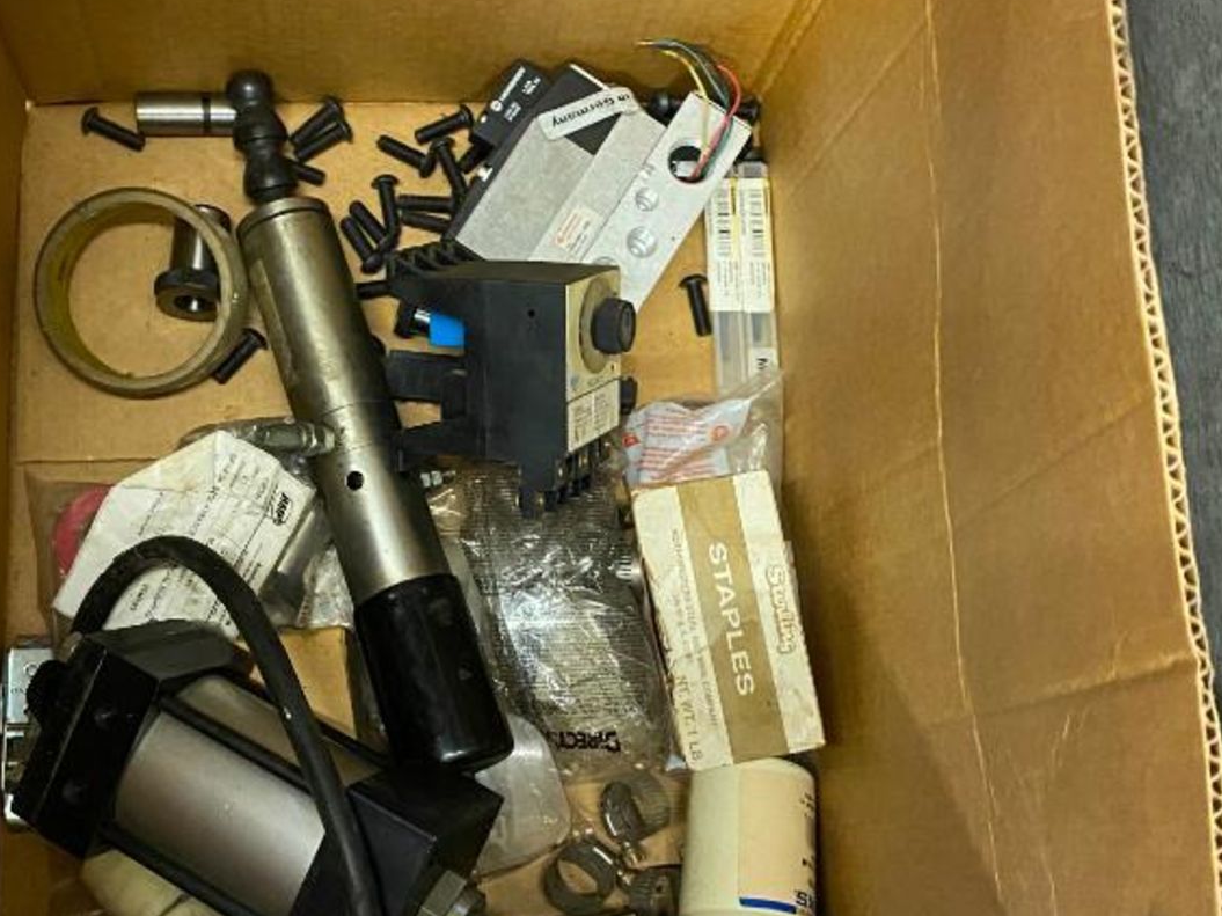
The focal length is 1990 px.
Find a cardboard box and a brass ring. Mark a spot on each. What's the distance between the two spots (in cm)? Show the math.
Cardboard box: pixel (727, 621), depth ≈ 76.3 cm
Brass ring: pixel (78, 247), depth ≈ 82.8 cm
Difference across the image ≈ 30.3 cm
Depth difference = 82.8 - 76.3 = 6.5 cm
Distance = √(difference across the image² + depth difference²) = √(30.3² + 6.5²) = 31.0 cm
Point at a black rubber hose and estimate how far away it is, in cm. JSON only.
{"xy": [295, 725], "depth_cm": 67.5}
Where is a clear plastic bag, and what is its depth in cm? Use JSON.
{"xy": [565, 621], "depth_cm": 81.9}
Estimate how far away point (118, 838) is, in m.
0.714
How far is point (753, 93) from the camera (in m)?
0.863
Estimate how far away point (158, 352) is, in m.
0.832
